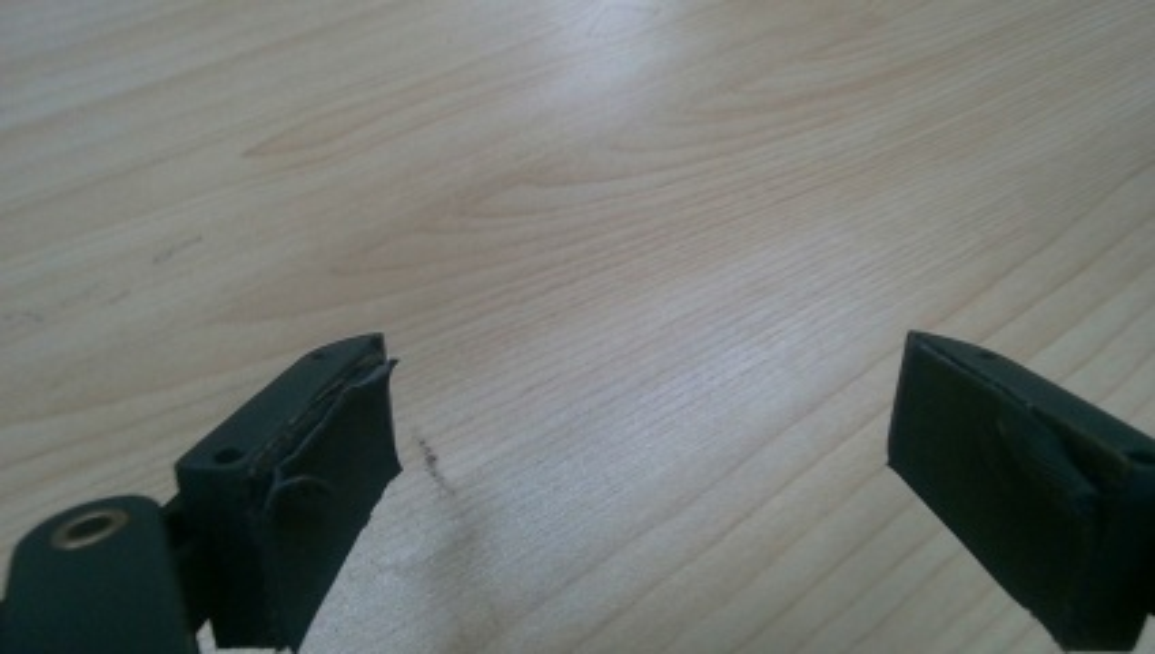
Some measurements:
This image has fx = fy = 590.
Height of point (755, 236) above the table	0.0 centimeters
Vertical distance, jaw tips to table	4.0 centimeters
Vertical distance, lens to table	14.4 centimeters
